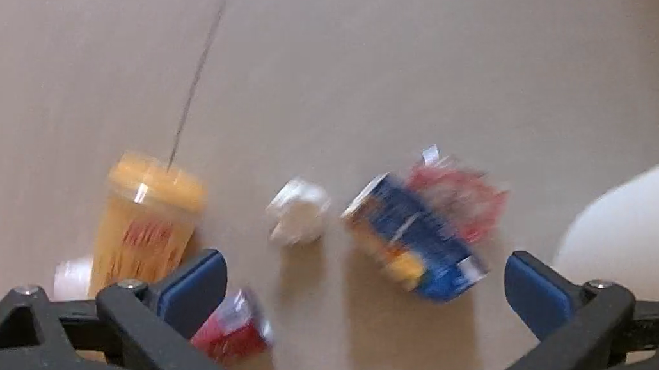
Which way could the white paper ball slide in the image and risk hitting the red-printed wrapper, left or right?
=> Right.
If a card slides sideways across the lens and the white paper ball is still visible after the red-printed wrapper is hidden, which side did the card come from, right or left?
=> Right.
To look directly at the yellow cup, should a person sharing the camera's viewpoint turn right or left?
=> Left.
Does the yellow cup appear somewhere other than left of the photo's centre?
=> No.
